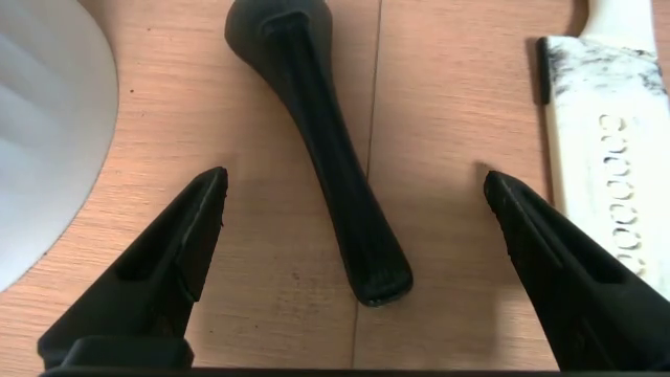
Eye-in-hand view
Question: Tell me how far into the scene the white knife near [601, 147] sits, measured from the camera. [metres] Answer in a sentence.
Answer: The camera is separated from the white knife near [601, 147] by 0.136 metres.

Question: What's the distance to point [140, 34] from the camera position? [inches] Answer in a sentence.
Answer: From where the picture was taken, point [140, 34] is about 6.4 inches away.

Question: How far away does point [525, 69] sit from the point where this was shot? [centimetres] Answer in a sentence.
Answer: The z-distance from the camera to point [525, 69] is 15.5 centimetres.

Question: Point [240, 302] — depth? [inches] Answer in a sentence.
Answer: Seen from the camera, point [240, 302] lies at a depth of 5.4 inches.

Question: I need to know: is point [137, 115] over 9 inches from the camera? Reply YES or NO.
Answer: NO.

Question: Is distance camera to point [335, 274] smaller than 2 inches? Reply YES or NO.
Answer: NO.

